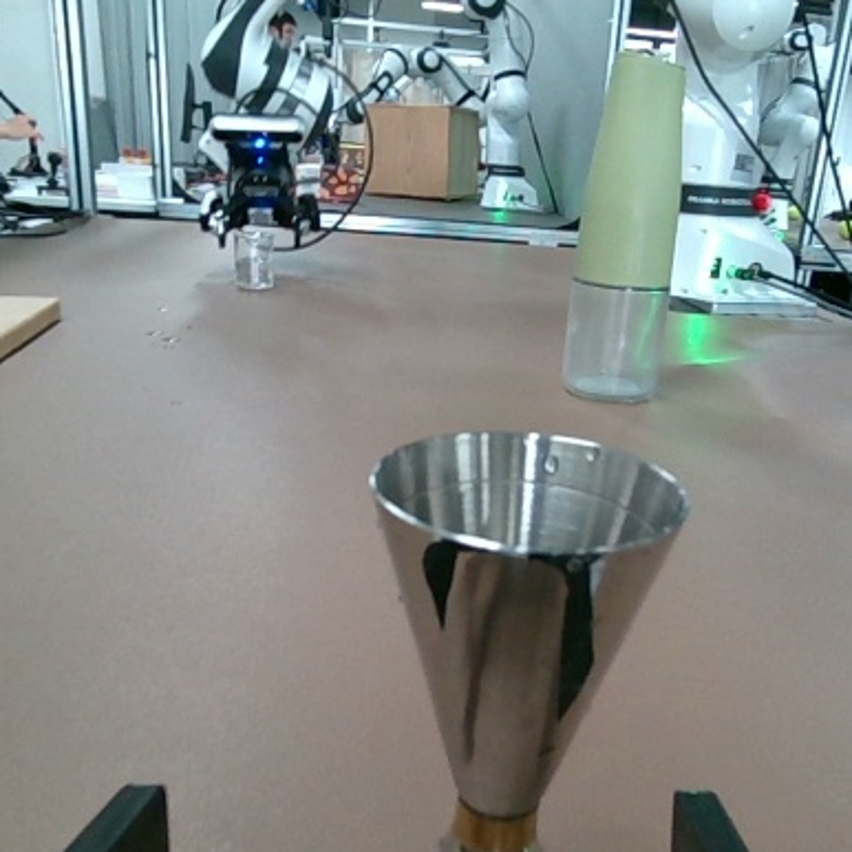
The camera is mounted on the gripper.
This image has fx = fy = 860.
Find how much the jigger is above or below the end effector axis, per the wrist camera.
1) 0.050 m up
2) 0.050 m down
1) 0.050 m up

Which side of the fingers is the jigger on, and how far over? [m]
0.016 m right

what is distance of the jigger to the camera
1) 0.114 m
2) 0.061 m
1) 0.114 m

